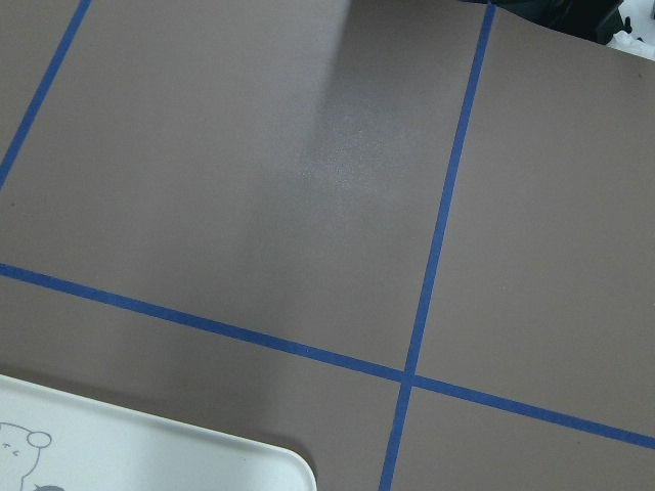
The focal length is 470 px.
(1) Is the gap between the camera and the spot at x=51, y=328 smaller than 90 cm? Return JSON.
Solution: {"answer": true}
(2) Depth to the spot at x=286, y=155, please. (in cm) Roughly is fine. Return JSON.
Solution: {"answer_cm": 45}
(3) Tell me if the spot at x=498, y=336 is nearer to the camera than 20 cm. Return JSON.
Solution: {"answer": false}
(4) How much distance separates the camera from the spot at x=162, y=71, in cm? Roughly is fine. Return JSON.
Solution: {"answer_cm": 46}
